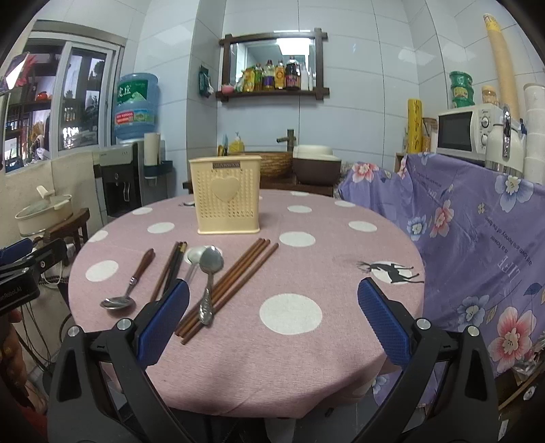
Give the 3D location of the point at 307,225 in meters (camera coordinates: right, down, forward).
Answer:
(0.080, 0.012, 0.487)

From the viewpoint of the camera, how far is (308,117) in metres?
1.267

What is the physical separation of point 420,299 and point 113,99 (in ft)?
5.347

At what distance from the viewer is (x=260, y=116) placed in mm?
1315

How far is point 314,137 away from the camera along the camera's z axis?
130.7 centimetres

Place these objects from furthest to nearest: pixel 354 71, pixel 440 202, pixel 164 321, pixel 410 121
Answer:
pixel 354 71, pixel 410 121, pixel 440 202, pixel 164 321

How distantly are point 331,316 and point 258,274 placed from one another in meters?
0.124

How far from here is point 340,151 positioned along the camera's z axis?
1306 millimetres

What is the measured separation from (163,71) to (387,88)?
1.477 metres

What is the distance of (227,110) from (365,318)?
150.8 cm

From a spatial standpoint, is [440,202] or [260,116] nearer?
[440,202]

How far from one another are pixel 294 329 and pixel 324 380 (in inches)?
2.71

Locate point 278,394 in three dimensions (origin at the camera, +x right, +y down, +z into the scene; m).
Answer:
(0.004, 0.140, 0.125)

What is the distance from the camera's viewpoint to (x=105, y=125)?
88.5 cm

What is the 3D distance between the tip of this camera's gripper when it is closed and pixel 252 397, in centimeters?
10.6

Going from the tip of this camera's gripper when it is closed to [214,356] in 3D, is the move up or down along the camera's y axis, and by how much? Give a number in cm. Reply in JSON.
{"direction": "down", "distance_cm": 9.1}

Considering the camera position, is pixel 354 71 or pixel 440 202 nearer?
pixel 440 202

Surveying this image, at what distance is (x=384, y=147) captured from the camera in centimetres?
123.5

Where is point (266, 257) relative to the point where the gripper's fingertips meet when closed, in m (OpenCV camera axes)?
(-0.012, 0.024, 0.208)

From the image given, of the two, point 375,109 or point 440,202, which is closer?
point 440,202

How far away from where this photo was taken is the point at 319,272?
0.986ft

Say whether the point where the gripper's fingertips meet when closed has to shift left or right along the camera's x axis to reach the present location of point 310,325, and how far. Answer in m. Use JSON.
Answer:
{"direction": "right", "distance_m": 0.039}

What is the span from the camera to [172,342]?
0.168m

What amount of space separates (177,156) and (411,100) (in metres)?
1.453

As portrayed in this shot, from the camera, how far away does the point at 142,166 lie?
2.985 feet

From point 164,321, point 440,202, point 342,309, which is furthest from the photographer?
point 440,202

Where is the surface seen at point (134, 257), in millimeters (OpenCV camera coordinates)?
(-253, 68, 318)
